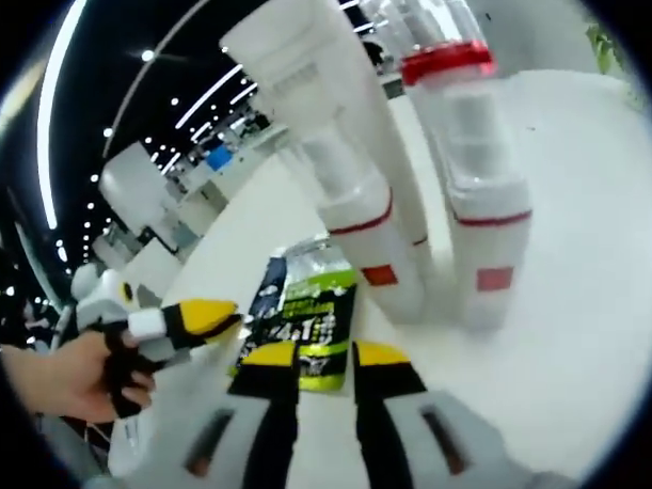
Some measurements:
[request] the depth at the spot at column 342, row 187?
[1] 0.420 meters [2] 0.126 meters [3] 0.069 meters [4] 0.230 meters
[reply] 3
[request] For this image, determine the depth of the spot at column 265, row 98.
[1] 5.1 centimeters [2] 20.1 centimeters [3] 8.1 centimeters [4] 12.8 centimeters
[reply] 3
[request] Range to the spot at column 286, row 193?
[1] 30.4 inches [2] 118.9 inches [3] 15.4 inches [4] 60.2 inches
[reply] 3
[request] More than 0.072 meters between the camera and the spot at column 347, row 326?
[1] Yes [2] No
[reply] 1
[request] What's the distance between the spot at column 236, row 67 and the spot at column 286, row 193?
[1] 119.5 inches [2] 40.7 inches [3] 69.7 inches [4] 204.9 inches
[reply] 4
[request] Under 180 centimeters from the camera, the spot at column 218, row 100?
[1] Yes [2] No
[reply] 2
